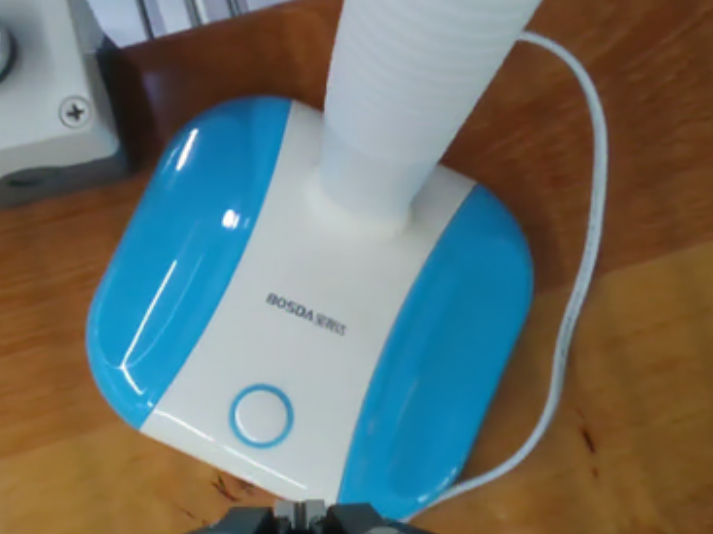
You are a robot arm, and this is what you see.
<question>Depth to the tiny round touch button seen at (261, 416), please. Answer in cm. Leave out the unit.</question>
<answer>35.5</answer>
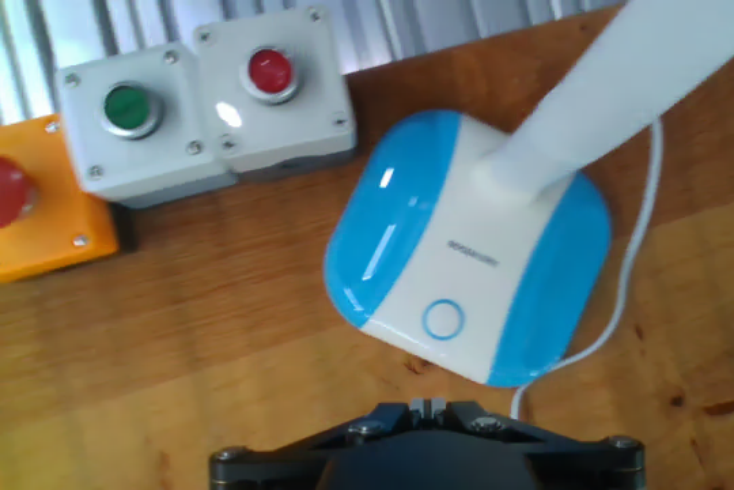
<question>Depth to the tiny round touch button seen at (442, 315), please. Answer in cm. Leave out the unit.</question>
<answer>38.7</answer>
